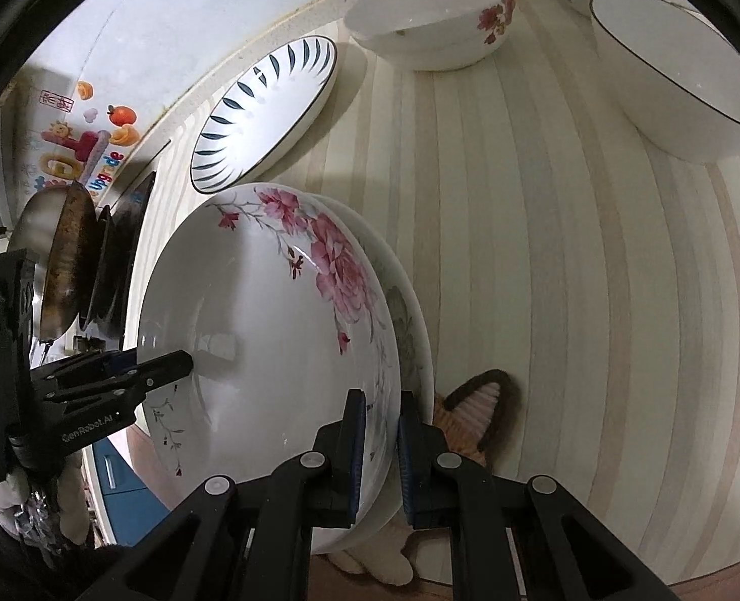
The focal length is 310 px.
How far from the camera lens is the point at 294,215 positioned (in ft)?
0.467

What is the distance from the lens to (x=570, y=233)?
12.1 cm

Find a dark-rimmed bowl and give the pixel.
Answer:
[683, 77]

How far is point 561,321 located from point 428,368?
6.5 centimetres

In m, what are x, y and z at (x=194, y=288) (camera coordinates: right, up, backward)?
(-0.119, 0.010, -0.189)

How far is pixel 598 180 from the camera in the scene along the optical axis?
0.380ft

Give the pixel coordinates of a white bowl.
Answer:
(430, 23)

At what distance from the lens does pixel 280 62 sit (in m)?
0.249

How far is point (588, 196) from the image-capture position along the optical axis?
0.118 metres

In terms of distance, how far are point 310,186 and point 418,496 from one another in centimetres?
19.4

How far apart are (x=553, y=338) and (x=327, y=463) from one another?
0.106 meters

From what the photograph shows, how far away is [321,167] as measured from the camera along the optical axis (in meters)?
0.201

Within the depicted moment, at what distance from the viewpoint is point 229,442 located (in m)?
0.176

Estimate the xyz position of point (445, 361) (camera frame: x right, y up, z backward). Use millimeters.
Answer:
(35, -28, -142)

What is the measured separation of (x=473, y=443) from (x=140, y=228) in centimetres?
52.8

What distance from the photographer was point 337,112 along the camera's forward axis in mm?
206

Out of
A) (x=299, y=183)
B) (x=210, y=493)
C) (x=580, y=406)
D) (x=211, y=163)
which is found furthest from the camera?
(x=211, y=163)

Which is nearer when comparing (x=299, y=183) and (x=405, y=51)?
(x=405, y=51)

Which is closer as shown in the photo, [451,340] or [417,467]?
[417,467]

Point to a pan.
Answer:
(67, 259)

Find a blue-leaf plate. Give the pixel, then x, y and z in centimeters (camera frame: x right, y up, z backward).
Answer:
(267, 111), at (-10.1, 18.7, -25.4)
